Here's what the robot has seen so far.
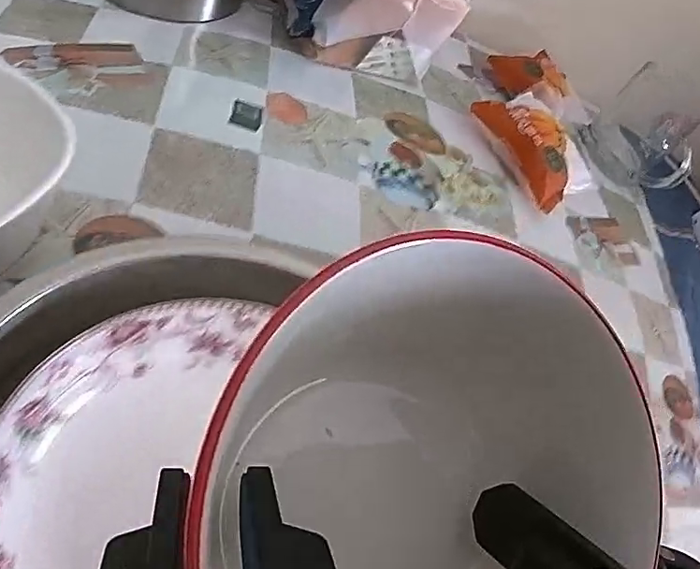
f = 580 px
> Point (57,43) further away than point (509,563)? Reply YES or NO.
YES.
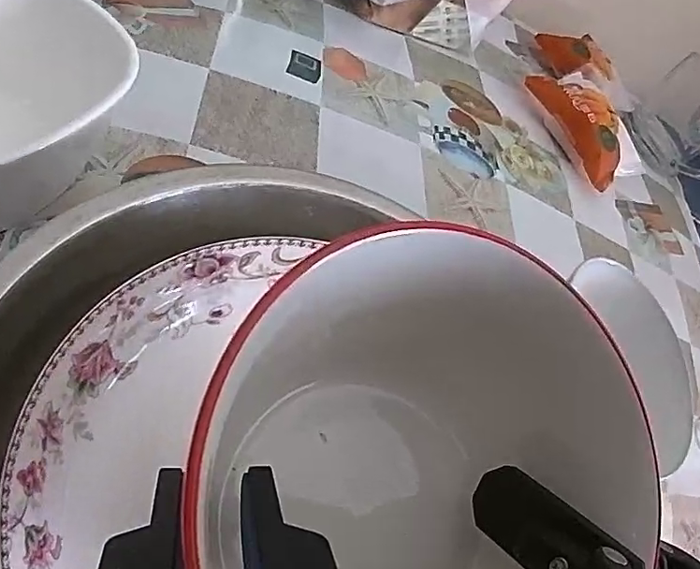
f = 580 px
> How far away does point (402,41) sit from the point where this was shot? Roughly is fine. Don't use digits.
Forty centimetres.
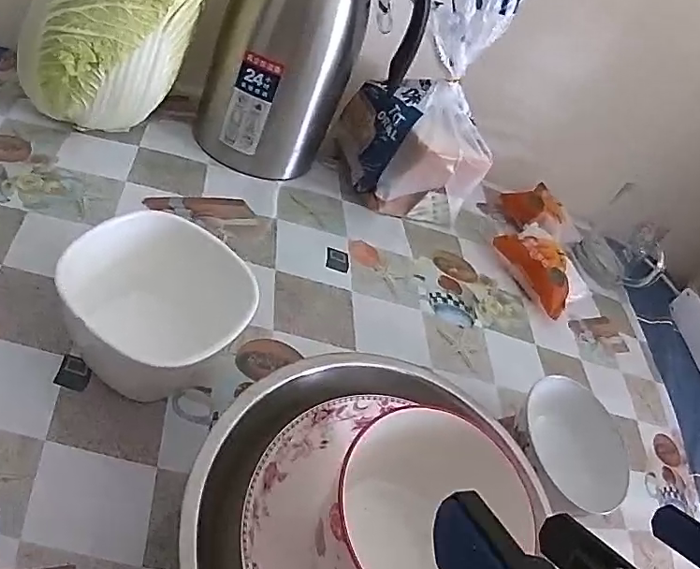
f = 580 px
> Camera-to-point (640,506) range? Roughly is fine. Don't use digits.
Forty-six centimetres.
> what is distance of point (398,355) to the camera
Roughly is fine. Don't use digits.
Forty-four centimetres.
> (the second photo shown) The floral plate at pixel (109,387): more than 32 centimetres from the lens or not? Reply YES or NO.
NO.
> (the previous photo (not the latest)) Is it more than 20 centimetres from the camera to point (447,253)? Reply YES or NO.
NO.
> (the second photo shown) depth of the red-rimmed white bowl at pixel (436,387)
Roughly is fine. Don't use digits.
Sixteen centimetres.
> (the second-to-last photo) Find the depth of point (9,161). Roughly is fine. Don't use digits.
Fifteen centimetres.
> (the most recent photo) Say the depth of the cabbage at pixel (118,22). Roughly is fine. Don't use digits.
Thirty-eight centimetres.
